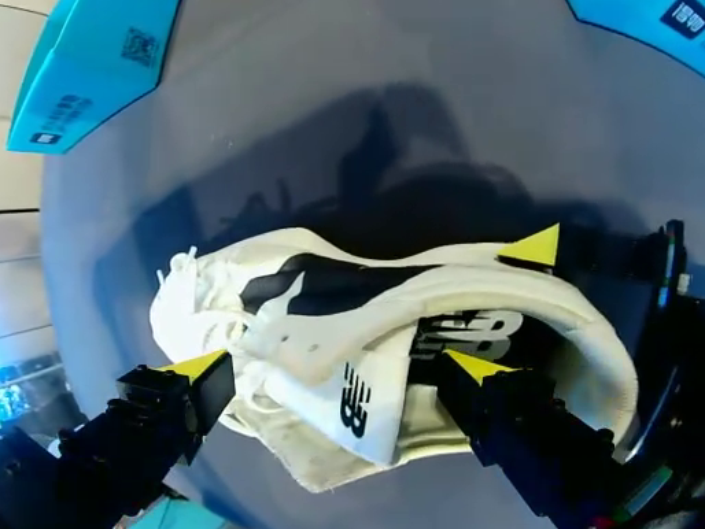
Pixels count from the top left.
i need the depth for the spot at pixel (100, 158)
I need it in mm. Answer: Roughly 261 mm.
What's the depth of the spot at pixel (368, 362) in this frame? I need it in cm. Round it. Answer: Roughly 9 cm.
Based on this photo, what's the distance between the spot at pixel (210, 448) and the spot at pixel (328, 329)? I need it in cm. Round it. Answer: Roughly 31 cm.
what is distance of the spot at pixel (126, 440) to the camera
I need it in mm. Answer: Roughly 42 mm.
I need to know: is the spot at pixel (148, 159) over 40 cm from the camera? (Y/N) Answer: N.
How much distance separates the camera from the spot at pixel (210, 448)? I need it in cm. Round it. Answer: Roughly 27 cm.
